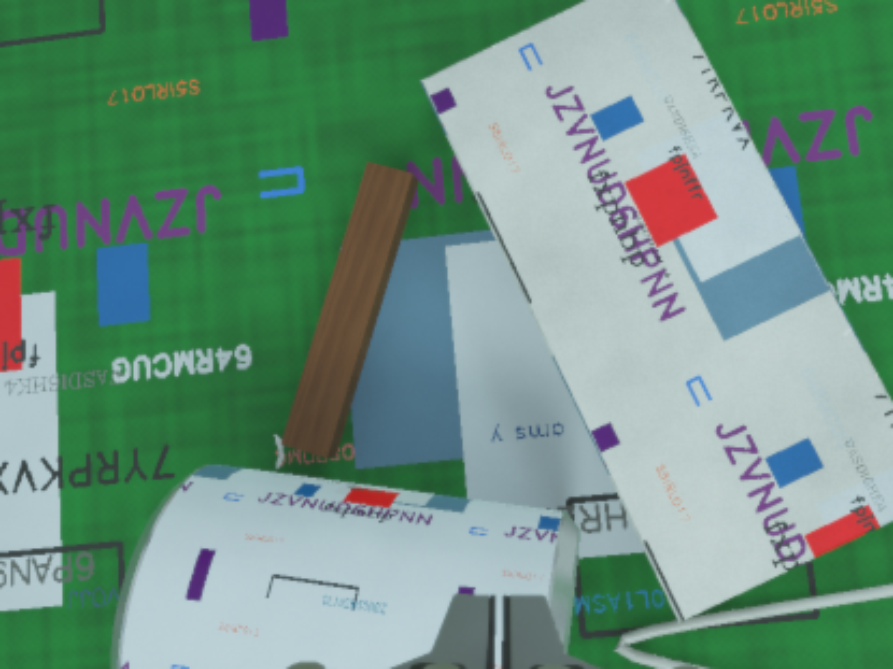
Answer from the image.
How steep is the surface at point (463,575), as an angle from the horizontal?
35 deg.
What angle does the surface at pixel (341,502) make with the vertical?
24 deg.
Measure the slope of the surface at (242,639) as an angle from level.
1 deg.
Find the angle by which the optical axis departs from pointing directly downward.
11 deg.
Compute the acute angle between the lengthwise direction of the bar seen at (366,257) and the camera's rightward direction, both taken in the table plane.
74 deg.
